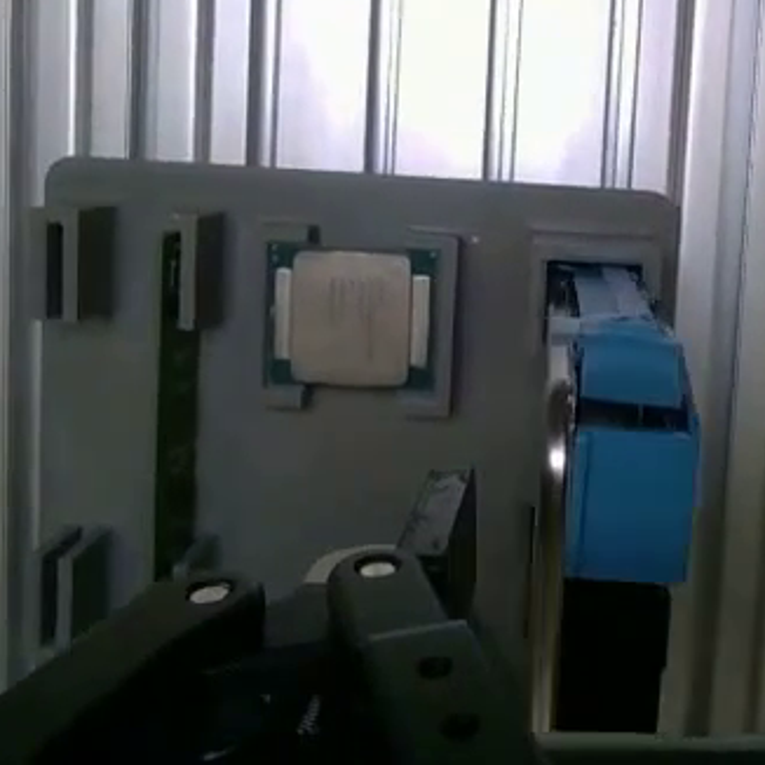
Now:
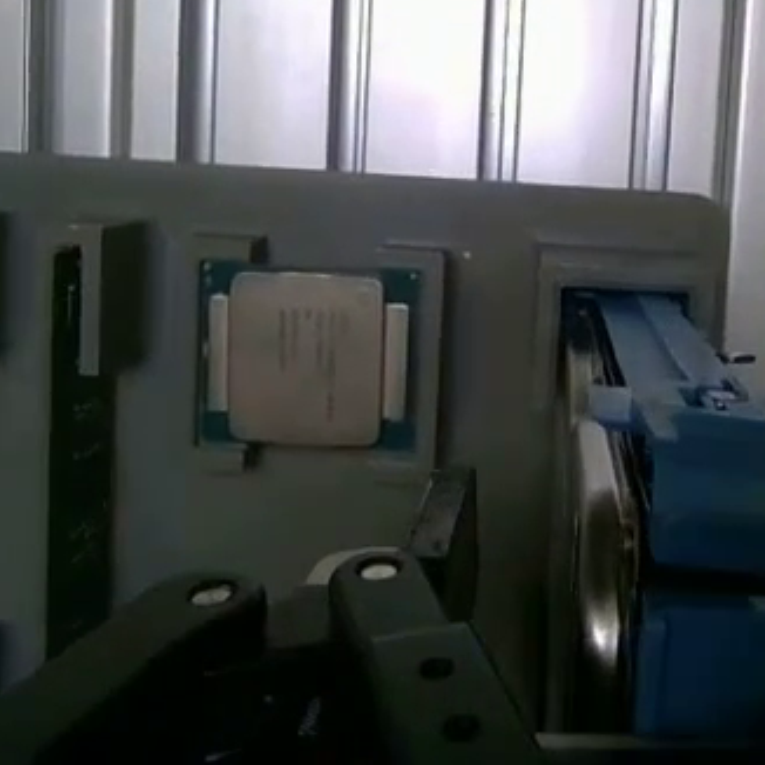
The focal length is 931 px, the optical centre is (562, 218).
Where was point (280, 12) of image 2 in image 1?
[327, 49]
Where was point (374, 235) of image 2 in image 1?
[402, 223]
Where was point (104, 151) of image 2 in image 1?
[188, 155]
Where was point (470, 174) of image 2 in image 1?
[476, 174]
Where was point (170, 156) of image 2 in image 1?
[241, 159]
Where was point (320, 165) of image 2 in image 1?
[358, 167]
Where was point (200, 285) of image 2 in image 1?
[268, 261]
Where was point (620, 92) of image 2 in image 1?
[594, 111]
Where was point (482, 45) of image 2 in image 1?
[486, 75]
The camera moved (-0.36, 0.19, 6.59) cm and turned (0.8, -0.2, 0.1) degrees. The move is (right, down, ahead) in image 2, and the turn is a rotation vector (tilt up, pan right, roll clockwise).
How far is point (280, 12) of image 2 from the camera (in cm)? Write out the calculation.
Match in image 1: (327, 49)
Lens distortion: small
Corrected for the turn = (327, 49) rotated by (-0.8, 0.2, -0.1) degrees = (331, 63)
Parallax in x = 331 - 280 = 51 px
Pixels from centre = 331 - 562 = -231 px
Depth = (focal length · move right - pixels from centre · move ahead) / parallax = (931 · (-0.36) - (-231) · 6.59) / 51 = (-335.16 - (-1522.29)) / 51 = 1187.13 / 51 = 23.3 cm
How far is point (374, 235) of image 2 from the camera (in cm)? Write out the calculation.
Match in image 1: (402, 223)
Lens distortion: small
Corrected for the turn = (402, 223) rotated by (-0.8, 0.2, -0.1) degrees = (405, 236)
Parallax in x = 405 - 374 = 31 px
Pixels from centre = 405 - 562 = -157 px
Depth = (focal length · move right - pixels from centre · move ahead) / parallax = (931 · (-0.36) - (-157) · 6.59) / 31 = (-335.16 - (-1034.63)) / 31 = 699.47 / 31 = 22.6 cm
